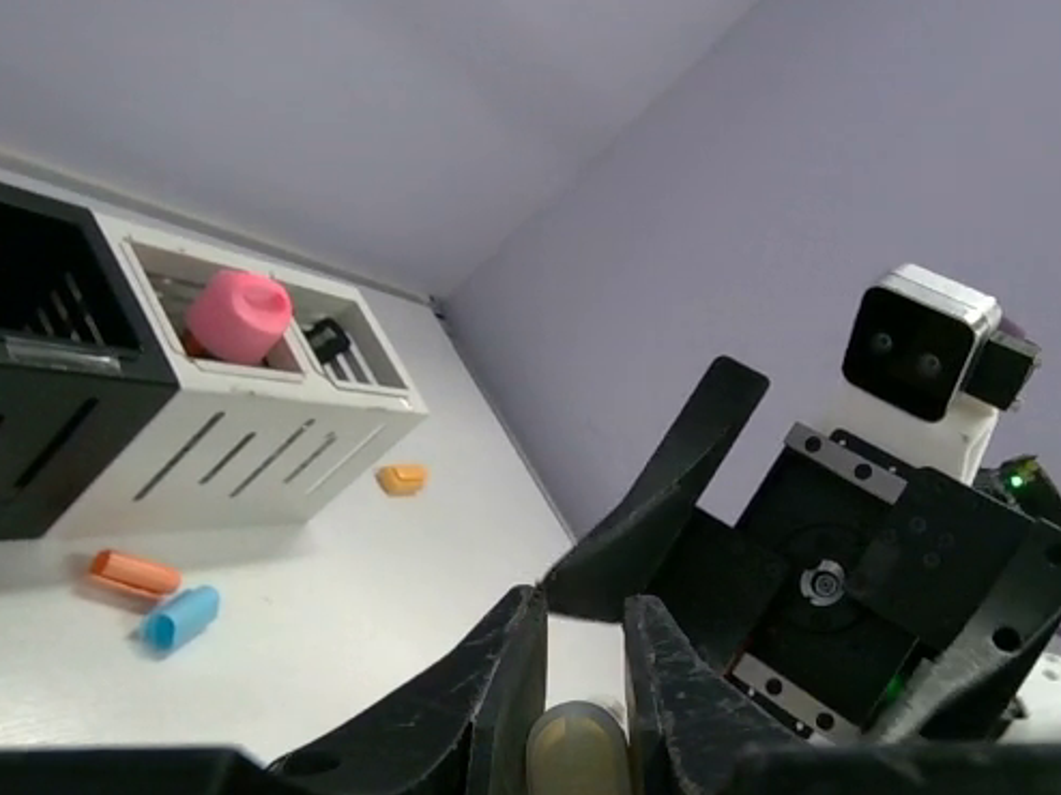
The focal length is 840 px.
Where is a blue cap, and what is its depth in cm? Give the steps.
Pixel: (170, 626)
Edge pixels: (147, 642), (217, 593)
Size in pixels = √((217 - 147)² + (642 - 593)²) = 85 px
True size ≈ 4.3 cm
Depth = focal length · true size / size in pixels = 840 · 4.3 / 85 = 42.5 cm
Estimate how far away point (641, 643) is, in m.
0.114
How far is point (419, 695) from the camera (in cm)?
9.6
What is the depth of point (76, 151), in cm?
62.1
